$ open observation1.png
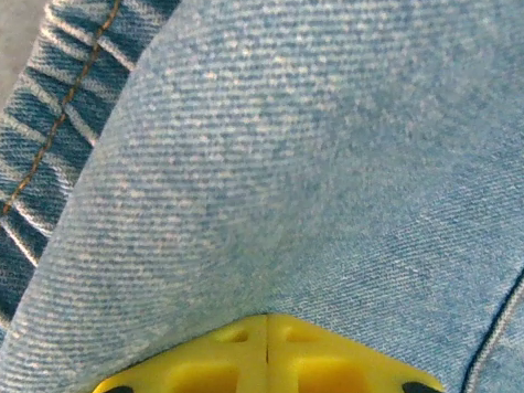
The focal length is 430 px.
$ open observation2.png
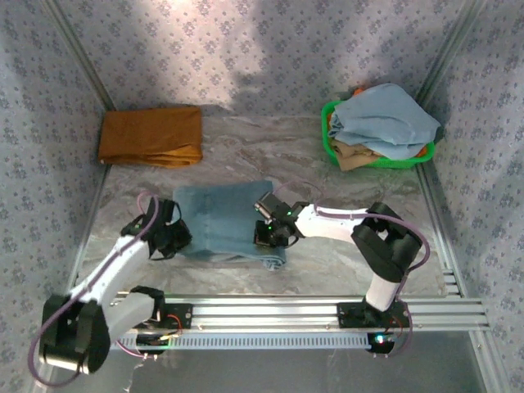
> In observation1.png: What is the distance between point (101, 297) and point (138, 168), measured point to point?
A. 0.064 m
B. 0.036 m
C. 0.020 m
C
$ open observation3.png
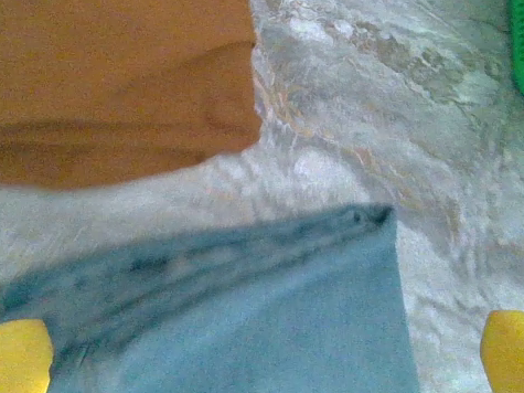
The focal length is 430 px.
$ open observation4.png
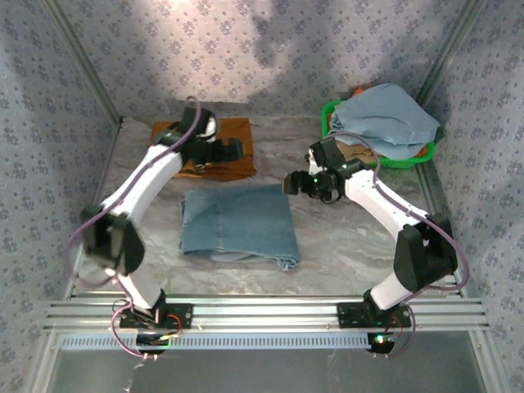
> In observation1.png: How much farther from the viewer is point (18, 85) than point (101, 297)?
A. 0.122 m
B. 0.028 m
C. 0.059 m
B
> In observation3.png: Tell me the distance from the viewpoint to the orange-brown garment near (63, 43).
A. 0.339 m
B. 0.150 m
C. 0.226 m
C
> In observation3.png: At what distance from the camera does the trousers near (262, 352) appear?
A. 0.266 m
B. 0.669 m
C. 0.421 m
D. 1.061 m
A
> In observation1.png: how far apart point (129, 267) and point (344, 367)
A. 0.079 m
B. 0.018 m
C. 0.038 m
C
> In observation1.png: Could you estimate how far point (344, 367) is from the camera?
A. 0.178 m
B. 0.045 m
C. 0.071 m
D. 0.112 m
C
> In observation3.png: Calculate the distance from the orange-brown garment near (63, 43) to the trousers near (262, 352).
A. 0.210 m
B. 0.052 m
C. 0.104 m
A
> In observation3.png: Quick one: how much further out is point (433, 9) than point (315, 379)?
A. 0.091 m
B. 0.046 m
A
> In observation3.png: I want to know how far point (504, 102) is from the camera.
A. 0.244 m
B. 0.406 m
B
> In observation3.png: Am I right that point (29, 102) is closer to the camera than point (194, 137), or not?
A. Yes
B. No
A
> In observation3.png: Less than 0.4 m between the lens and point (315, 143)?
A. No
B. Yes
B
